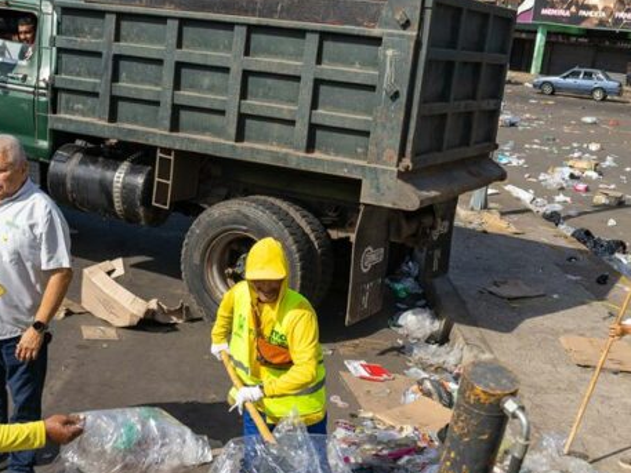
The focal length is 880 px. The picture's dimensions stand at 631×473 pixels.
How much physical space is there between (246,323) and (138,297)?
338 centimetres

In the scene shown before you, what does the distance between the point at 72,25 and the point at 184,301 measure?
2.37 metres

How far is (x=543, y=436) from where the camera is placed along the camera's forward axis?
5.29m

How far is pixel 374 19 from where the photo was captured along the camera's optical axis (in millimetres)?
6065

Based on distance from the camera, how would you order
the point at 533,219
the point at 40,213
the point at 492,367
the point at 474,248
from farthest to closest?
the point at 533,219
the point at 474,248
the point at 40,213
the point at 492,367

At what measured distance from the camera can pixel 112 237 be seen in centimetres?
885

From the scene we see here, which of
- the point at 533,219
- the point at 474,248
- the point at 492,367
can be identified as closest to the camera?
the point at 492,367

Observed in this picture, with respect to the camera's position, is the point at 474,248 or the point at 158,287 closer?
the point at 158,287

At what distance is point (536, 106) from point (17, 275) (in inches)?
1008

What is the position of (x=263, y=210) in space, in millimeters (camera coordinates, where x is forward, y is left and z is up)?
(6518, 391, 186)

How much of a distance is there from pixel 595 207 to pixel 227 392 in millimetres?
8961

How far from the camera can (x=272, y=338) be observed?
3963mm

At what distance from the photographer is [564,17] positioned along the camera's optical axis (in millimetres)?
39586

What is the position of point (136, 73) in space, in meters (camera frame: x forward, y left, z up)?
(6.91, 1.40, 1.25)

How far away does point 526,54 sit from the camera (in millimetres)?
44119

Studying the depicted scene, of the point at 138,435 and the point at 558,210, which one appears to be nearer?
the point at 138,435

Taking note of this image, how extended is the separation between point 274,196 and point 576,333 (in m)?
2.79

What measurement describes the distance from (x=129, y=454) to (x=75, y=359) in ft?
5.43

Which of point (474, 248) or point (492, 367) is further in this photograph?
point (474, 248)

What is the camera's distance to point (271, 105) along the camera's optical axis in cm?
645

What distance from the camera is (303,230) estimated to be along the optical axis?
6.48m

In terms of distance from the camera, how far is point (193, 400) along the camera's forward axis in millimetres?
5516

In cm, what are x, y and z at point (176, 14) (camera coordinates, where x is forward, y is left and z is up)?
(665, 104, 163)
